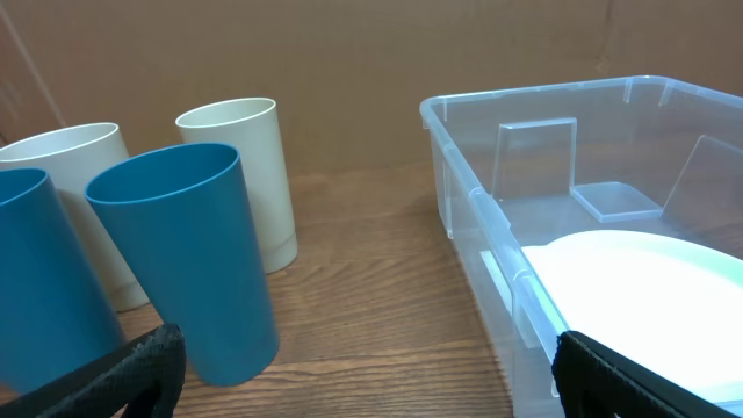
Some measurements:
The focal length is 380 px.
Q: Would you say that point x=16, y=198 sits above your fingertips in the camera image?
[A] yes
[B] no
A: [A]
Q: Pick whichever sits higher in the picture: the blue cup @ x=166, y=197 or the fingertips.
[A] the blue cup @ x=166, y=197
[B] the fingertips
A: [A]
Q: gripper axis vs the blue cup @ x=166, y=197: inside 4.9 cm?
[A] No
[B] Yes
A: [A]
